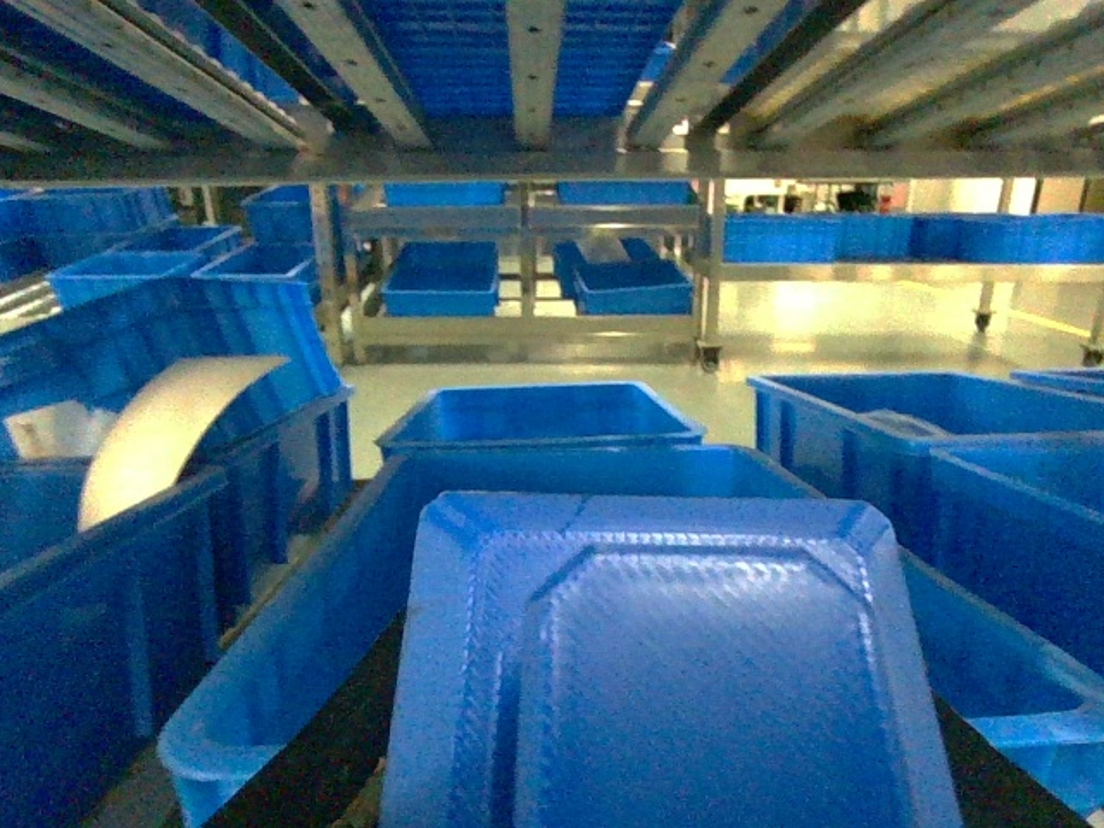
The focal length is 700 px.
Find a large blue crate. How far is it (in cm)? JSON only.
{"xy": [589, 633], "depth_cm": 6.2}
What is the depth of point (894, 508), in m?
0.68
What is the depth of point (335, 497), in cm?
95.4
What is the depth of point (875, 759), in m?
0.06
